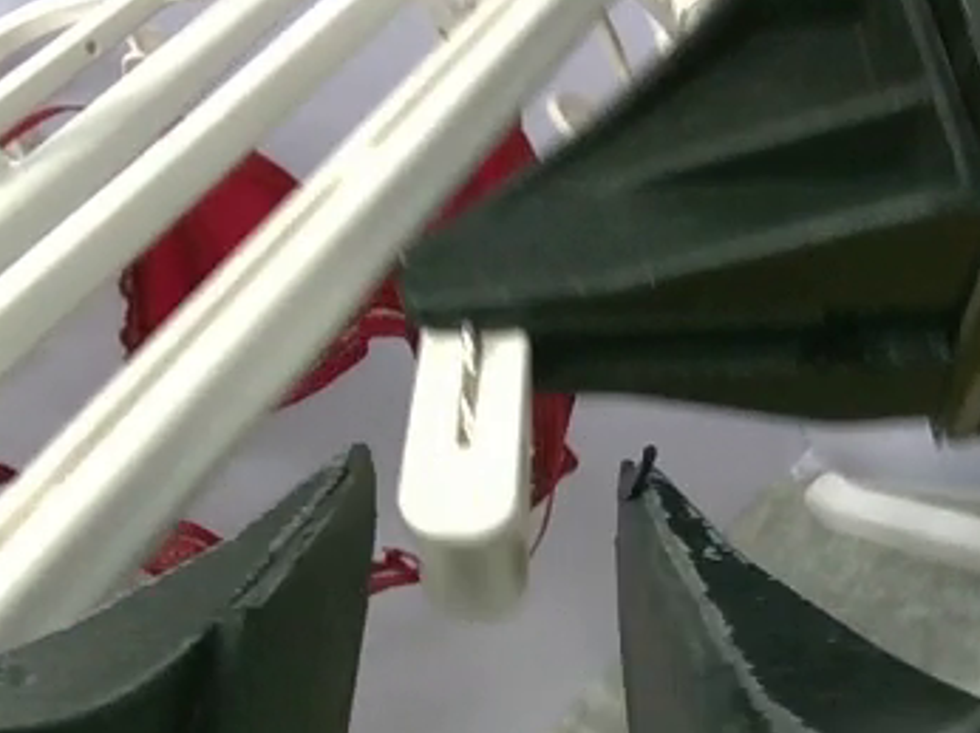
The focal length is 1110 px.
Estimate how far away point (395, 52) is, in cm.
61.2
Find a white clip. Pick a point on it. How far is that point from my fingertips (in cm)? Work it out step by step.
Where the fingertips would meet: at (492, 487), depth ~ 14.9 cm
White clip: at (471, 485), depth ~ 13.8 cm
Ahead = object depth - fingertip depth = 13.8 - 14.9 = -1.1 cm
Right of the fingertips ~ -0.2 cm
Down from the fingertips ~ -0.1 cm
Distance = sqrt(ahead**2 + right**2 + down**2) = sqrt((-1.1)**2 + (-0.2)**2 + (-0.1)**2) = 1.1 cm
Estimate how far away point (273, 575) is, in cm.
9.9
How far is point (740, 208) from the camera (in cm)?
15.7
